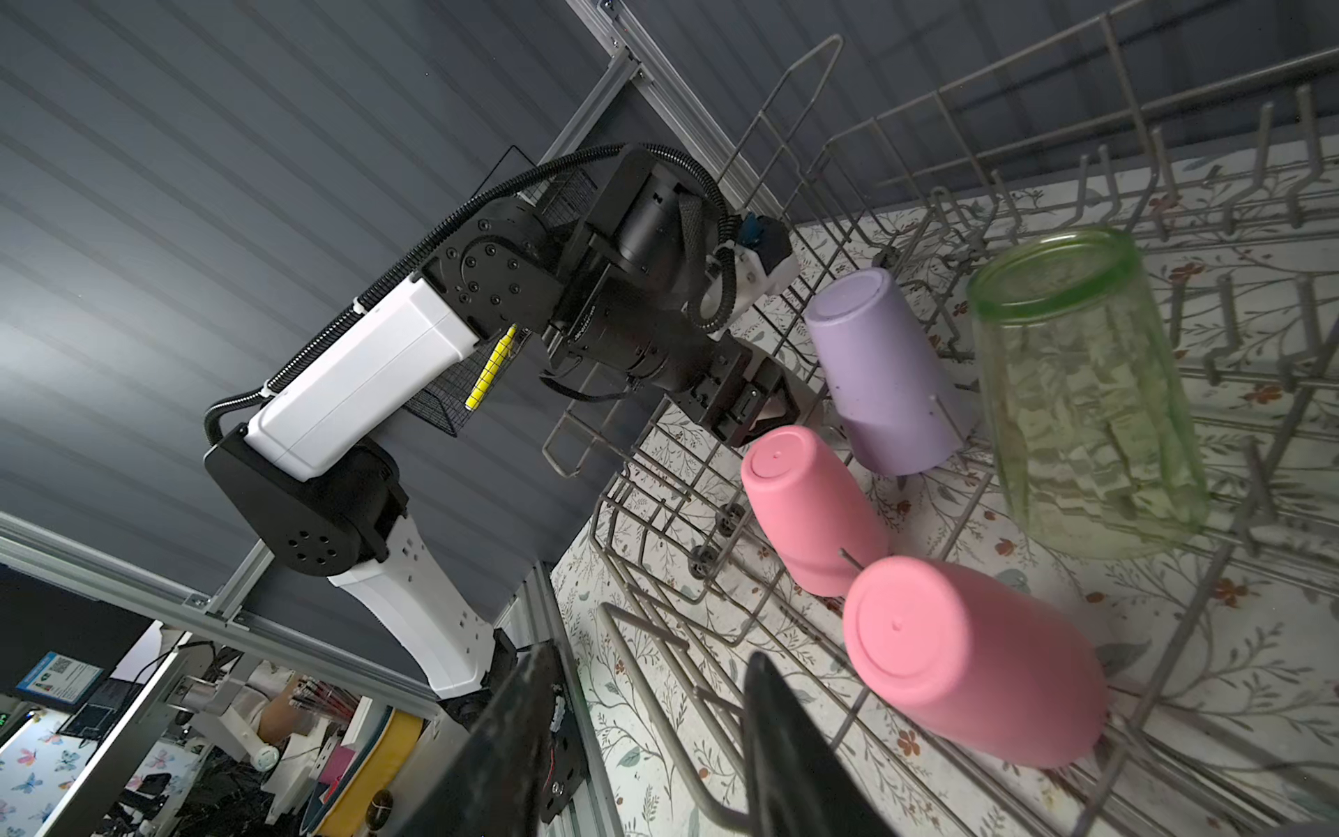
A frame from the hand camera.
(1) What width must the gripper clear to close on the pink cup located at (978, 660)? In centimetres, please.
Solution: 6.6
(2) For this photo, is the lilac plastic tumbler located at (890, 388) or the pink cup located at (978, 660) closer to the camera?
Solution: pink cup
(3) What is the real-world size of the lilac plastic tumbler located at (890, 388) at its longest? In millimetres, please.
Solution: 141
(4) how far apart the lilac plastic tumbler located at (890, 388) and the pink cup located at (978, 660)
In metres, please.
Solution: 0.171
